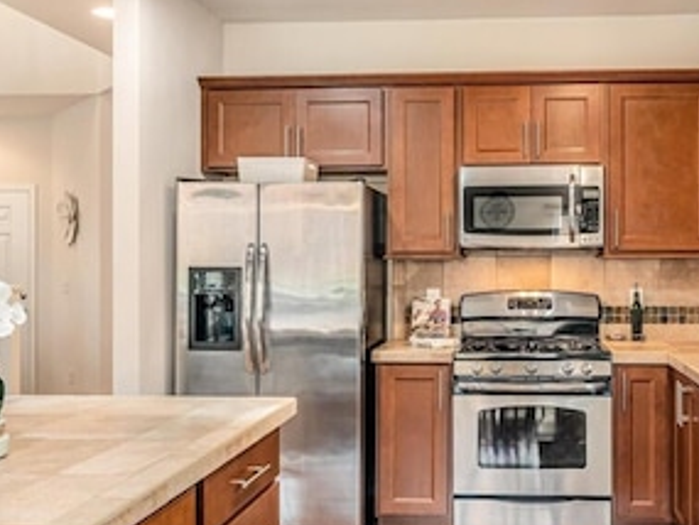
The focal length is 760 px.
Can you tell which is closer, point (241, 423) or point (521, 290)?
point (241, 423)

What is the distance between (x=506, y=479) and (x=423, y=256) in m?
1.25

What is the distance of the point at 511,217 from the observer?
12.9ft

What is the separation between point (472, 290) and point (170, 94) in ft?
6.18

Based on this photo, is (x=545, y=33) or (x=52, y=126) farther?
(x=52, y=126)

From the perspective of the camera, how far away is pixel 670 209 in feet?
12.5

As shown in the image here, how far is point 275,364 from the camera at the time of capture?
12.5ft

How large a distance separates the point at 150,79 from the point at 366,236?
4.06 feet

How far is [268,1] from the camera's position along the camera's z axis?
4.20 metres

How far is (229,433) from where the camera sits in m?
2.01

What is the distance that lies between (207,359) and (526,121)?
79.9 inches

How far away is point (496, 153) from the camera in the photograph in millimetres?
3976

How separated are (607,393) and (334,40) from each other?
2.55 metres

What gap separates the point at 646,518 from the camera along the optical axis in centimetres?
351

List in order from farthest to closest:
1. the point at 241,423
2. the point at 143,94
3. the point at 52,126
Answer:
the point at 52,126 > the point at 143,94 > the point at 241,423

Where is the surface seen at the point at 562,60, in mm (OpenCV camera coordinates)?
(1238, -1170, 4217)

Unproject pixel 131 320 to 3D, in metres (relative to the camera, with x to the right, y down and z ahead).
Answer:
(-0.95, 0.26, 3.64)

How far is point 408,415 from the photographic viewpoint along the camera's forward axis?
378 cm

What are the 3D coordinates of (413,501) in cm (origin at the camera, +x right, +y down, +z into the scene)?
(33, 119, 377)

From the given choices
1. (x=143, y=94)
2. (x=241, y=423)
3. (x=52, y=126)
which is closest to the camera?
(x=241, y=423)

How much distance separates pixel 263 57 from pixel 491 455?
2.63 meters

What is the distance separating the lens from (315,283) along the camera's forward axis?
377 cm
